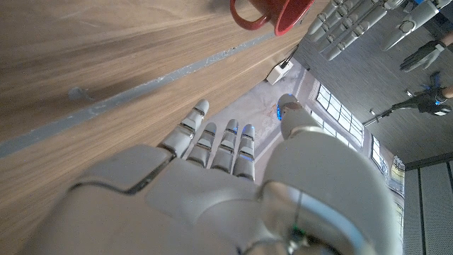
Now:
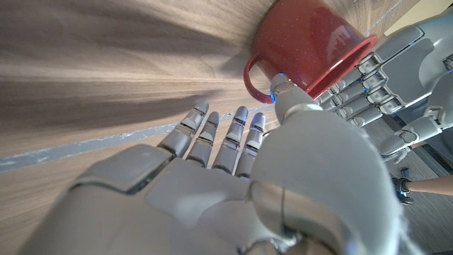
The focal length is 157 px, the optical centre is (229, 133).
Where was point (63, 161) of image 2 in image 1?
[129, 104]
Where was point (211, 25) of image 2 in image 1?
out of view
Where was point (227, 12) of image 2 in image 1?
out of view
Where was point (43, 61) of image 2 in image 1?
[114, 27]
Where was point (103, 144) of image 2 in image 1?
[149, 88]
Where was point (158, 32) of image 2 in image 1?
out of view
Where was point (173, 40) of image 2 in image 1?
out of view
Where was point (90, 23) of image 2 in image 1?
out of view
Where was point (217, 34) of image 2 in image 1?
out of view
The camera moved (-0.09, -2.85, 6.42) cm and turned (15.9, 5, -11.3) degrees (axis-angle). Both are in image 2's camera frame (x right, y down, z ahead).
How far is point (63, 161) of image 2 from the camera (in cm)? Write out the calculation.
In image 1: (129, 104)
Lens distortion: small
Corrected for the turn = (129, 104) rotated by (-15.9, -5, 11.3) degrees = (116, 126)
Shift in x = 116 - 63 = 53 px
Pixels from centre = 116 - 229 = -113 px
Depth = (focal length × move right - pixels from centre × move ahead) / shift = (157 × (-0.09) - (-113) × 6.42) / 53 = (-14.13 - (-725.46)) / 53 = 711.33 / 53 = 13.4 cm
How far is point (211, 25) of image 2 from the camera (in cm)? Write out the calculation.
In image 1: out of view, so can't triangulate
Estimated depth ≈ 11.8 cm
